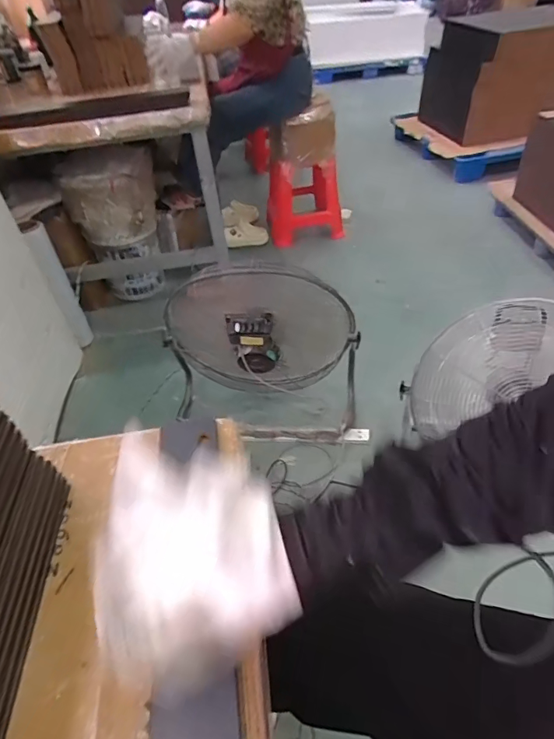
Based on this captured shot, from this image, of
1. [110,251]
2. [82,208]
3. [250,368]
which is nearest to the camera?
[250,368]

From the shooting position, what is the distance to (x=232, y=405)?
1.54 metres

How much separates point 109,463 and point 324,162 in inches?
79.43

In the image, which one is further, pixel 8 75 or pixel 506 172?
pixel 506 172

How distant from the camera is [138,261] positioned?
72.78 inches

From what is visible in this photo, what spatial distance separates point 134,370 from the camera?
72.27 inches

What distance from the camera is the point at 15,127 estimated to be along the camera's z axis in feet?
4.17

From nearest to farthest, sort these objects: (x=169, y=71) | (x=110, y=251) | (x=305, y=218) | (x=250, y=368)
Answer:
(x=250, y=368) < (x=169, y=71) < (x=110, y=251) < (x=305, y=218)

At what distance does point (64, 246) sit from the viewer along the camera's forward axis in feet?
5.69

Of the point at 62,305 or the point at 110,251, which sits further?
the point at 110,251

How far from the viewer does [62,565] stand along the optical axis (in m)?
0.41

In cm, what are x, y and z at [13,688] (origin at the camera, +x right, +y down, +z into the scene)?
(-20.2, 24.5, 34.6)

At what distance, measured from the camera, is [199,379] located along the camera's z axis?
1.51m

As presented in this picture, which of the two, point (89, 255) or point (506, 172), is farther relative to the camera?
point (506, 172)

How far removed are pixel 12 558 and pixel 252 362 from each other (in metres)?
0.92

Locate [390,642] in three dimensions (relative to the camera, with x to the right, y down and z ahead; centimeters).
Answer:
(9.9, 24.0, 39.6)

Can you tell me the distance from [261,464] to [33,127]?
1.15 metres

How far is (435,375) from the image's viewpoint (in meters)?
1.13

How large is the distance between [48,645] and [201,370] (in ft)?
3.72

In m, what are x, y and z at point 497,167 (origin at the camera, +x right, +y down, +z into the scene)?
(1.219, -1.116, 2.490)

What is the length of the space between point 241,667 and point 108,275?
5.886 feet

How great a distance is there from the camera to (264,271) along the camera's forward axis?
43.24 inches

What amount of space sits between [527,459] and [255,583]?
0.676 feet
